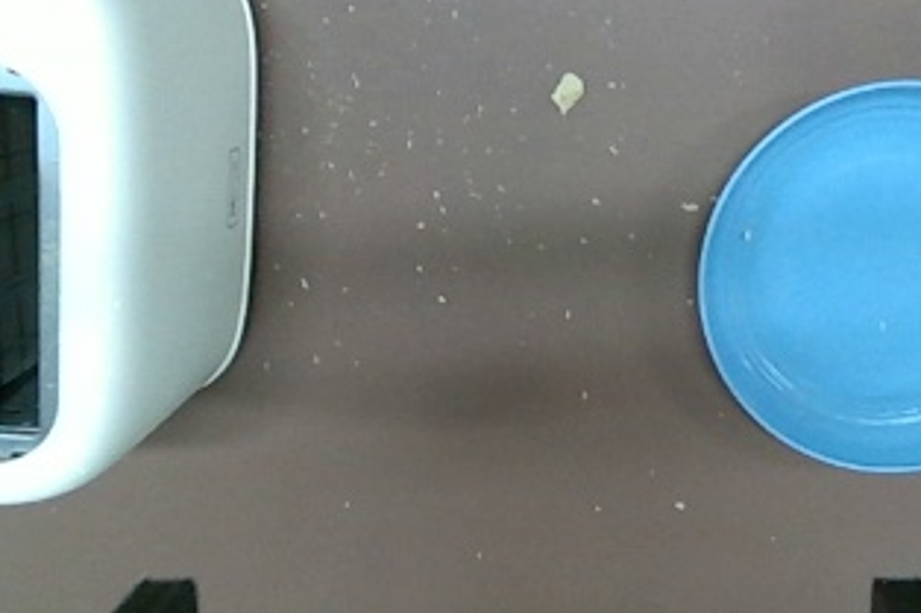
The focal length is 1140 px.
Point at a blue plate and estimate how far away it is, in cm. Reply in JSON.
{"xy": [901, 274], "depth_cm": 57.5}
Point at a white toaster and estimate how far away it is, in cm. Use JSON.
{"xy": [133, 162], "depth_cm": 42.1}
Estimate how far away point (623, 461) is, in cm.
59.6
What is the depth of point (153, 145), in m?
0.43
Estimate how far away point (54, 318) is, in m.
0.42
